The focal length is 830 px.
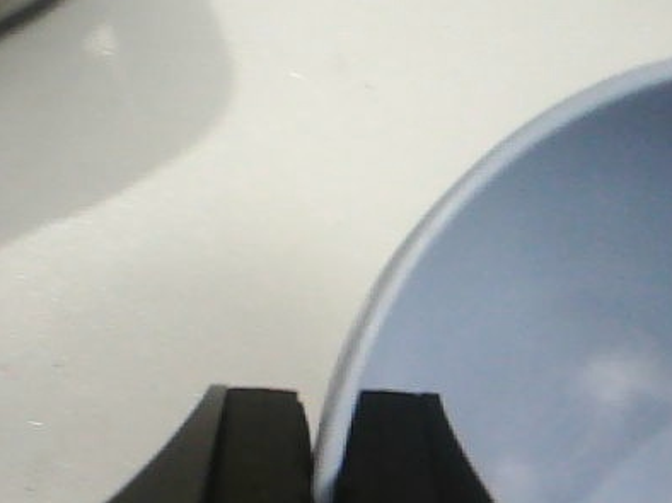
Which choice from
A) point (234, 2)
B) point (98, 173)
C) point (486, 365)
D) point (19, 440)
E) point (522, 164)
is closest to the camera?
point (522, 164)

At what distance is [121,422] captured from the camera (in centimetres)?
33.7

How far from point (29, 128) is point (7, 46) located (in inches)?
1.68

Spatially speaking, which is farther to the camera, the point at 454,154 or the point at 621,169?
the point at 454,154

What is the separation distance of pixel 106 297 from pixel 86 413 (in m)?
0.048

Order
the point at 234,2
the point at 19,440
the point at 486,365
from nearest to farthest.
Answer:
1. the point at 486,365
2. the point at 19,440
3. the point at 234,2

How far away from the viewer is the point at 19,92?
0.376m

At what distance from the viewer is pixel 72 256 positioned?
355 mm

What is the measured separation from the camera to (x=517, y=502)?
160 mm

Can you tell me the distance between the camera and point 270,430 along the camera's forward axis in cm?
10.7

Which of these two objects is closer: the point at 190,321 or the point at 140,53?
the point at 190,321

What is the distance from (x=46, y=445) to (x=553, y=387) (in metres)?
0.241

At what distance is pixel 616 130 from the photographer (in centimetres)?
13.1

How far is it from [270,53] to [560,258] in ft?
0.857

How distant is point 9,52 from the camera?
0.382 meters

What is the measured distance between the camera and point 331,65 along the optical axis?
0.382 metres

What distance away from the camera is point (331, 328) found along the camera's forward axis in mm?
348

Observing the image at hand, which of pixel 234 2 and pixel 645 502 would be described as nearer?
pixel 645 502

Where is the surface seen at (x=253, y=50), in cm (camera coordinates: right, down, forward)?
(-3.8, -9.2, 38.4)

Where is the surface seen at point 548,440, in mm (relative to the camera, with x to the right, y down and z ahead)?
(41, 36, 161)

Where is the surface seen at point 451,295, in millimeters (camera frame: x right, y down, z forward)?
(20, 8, 142)

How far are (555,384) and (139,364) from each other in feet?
0.727

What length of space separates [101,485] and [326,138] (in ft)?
0.567
